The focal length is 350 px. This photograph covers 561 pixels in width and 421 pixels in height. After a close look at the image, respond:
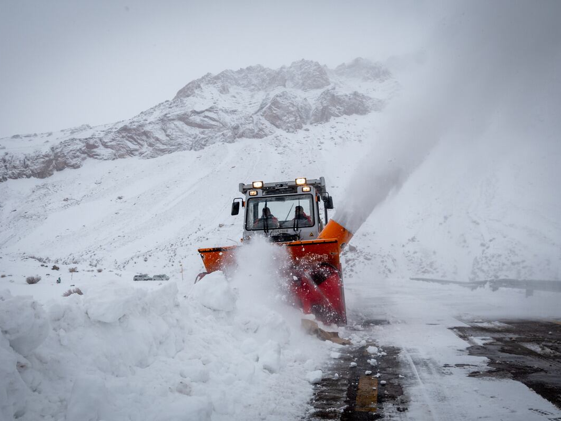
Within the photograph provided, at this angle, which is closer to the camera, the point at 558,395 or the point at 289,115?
the point at 558,395

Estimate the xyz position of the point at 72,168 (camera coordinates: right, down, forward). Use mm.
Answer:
(-29130, -5949, 49036)

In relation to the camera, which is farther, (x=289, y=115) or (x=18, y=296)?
(x=289, y=115)

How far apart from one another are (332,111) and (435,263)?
121 ft

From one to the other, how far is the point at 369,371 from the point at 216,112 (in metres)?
55.3

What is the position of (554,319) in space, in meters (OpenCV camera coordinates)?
(5.05, 2.01, 6.58)

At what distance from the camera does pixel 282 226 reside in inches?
311

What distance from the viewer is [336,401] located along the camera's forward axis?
3.00 metres

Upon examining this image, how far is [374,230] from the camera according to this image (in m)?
25.1

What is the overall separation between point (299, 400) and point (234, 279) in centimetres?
356

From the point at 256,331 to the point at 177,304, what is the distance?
1.13 metres

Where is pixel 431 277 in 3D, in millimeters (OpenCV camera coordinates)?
(7562, 3318, 17774)

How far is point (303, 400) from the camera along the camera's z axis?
3.07m

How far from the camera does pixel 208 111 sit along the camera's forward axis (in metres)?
55.5

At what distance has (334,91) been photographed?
179 ft

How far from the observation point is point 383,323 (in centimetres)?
659

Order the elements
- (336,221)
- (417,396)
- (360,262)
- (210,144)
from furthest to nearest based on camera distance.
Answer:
(210,144), (360,262), (336,221), (417,396)

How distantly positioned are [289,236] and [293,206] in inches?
34.6

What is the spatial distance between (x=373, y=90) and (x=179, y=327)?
6236 centimetres

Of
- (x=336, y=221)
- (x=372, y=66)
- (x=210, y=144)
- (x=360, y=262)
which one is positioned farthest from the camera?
(x=372, y=66)

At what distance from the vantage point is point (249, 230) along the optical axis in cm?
804

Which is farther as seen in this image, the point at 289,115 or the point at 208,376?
the point at 289,115

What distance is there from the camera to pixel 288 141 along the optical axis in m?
45.1
